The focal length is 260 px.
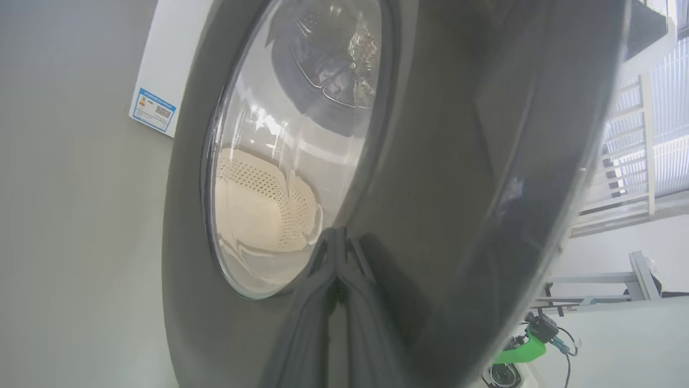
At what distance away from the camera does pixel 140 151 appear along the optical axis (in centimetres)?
55.3

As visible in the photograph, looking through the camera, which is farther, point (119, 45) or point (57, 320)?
point (119, 45)

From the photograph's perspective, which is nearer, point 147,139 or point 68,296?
point 68,296

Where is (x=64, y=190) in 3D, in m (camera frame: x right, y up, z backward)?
(-0.501, -0.005, -0.445)

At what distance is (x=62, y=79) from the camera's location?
0.493 meters

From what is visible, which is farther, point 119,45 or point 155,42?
point 119,45

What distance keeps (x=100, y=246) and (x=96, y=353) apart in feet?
0.573

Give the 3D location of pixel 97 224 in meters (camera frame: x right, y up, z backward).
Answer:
(-0.452, -0.068, -0.461)

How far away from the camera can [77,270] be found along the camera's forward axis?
421 mm

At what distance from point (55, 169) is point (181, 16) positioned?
0.373 m

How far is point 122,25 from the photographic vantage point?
586mm

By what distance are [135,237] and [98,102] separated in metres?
0.299

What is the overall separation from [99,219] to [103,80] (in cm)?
30.7

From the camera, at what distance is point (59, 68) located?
1.626 ft

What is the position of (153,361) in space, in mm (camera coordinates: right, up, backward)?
(-333, -304, -440)

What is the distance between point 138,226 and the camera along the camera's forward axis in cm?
50.5

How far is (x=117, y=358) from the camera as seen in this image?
0.412m

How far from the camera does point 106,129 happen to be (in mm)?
522

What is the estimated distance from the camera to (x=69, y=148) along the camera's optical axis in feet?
1.542

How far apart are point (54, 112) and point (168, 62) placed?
29.4 centimetres
